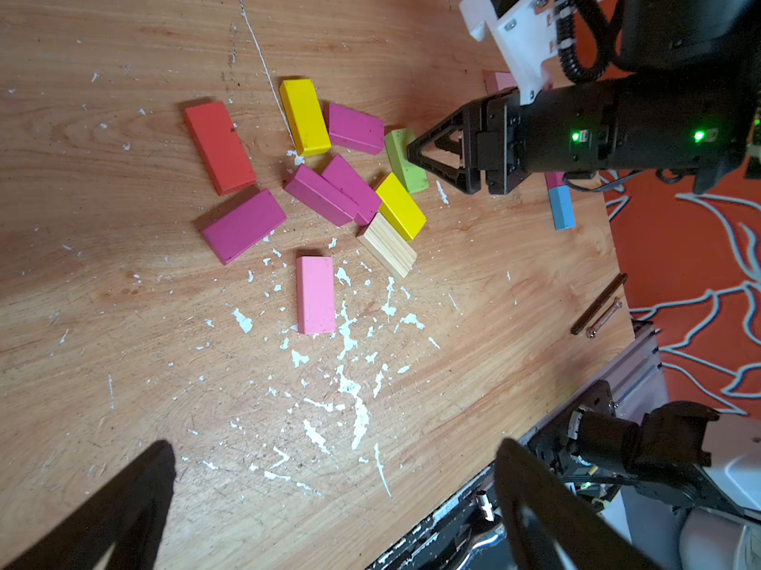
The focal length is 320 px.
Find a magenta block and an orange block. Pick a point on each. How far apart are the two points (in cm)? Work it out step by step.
Magenta block: pixel (258, 217), depth ≈ 24.7 cm
Orange block: pixel (213, 130), depth ≈ 23.7 cm
Gap in the image plane ≈ 6.6 cm
Depth gap = 24.7 - 23.7 = 1.0 cm
Straight-line distance = √(gap in the image plane² + depth gap²) = √(6.6² + 1.0²) = 6.7 cm
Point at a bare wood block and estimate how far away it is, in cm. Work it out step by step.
Position in the image: (378, 235)
Opposite edges: (368, 225), (410, 269)
Apparent span = √((410 - 368)² + (269 - 225)²) = 61 px
Real span ≈ 5.9 cm
Depth = focal length · real span / apparent span = 320 · 5.9 / 61 = 31.0 cm
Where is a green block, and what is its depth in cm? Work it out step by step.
Position in the image: (413, 175)
Opposite edges: (397, 130), (415, 192)
Apparent span = √((415 - 397)² + (192 - 130)²) = 65 px
Real span ≈ 6.1 cm
Depth = focal length · real span / apparent span = 320 · 6.1 / 65 = 30.0 cm
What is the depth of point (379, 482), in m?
0.29
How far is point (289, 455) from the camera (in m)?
0.26
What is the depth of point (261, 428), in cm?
24.8
